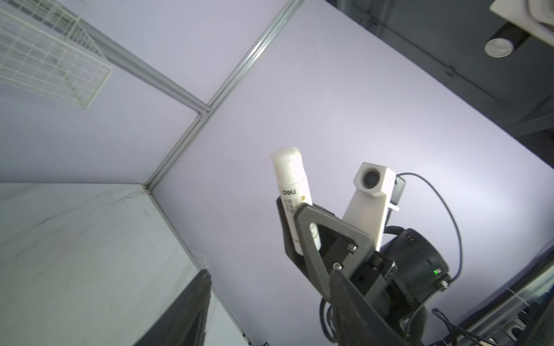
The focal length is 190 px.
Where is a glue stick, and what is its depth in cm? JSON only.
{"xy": [295, 195], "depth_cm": 16.1}
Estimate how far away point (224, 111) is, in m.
0.776
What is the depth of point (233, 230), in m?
0.730
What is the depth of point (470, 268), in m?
0.528
